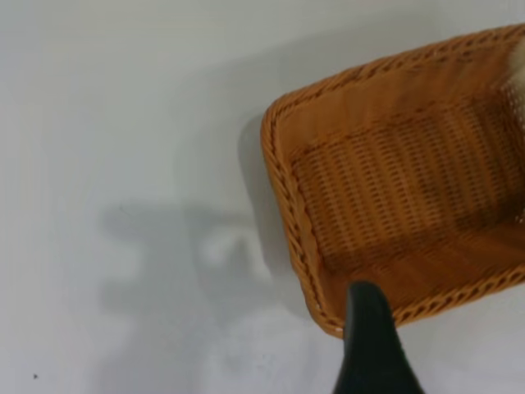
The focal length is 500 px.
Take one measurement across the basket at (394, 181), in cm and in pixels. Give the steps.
Actual span ≈ 20.6 cm
Edges: (384, 57), (452, 307)
Span in the image = √((452 - 384)² + (307 - 57)²) = 259 px
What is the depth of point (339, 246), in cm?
47.1
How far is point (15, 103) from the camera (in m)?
0.458
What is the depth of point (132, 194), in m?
0.466
